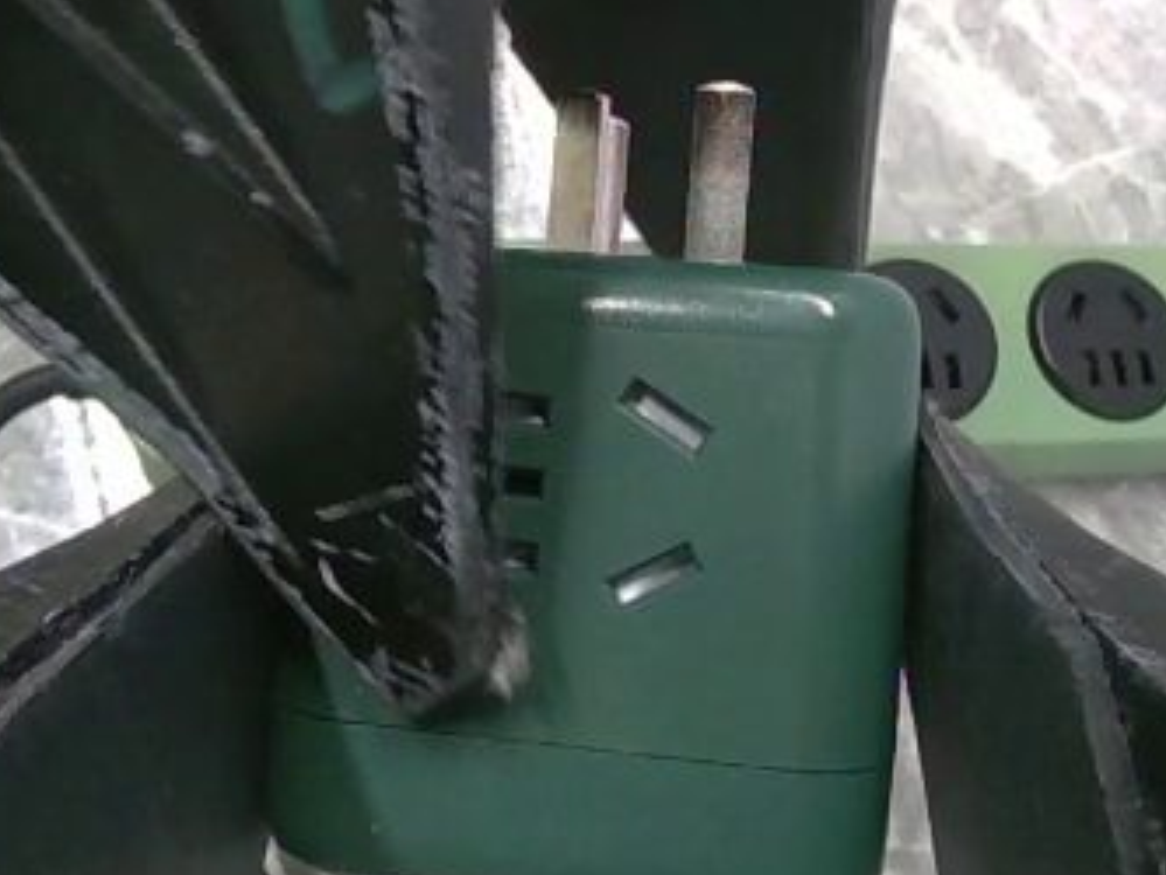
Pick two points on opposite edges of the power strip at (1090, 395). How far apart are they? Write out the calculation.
True span ≈ 5.0 cm
Endpoints: (1090, 250), (1090, 477)
Span in the image = 477 - 250 = 227 px
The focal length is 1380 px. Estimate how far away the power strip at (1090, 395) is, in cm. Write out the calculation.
Distance = focal length · true span / span in the image = 1380 · 5.0 / 227 = 30.4 cm
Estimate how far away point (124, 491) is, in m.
0.308
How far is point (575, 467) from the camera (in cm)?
11.8
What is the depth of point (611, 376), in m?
0.119
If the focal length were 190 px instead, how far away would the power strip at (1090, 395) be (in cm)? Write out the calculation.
Distance = focal length · true span / span in the image = 190 · 5.0 / 227 = 4.2 cm
